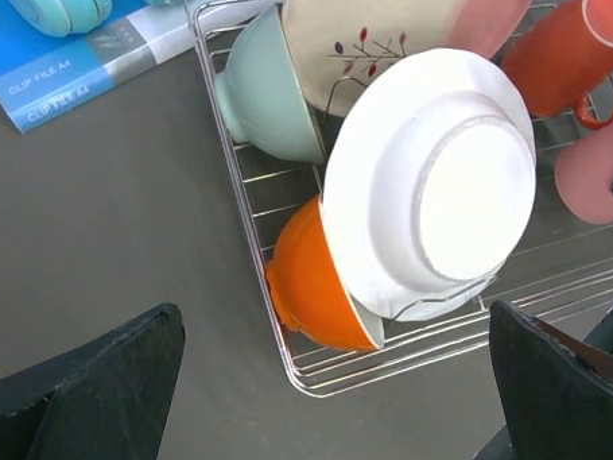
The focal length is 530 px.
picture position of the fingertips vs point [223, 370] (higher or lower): higher
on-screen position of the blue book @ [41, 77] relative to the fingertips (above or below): above
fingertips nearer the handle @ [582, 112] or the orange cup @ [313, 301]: orange cup
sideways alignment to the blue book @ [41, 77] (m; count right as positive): -0.241
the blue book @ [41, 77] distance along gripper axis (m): 0.298
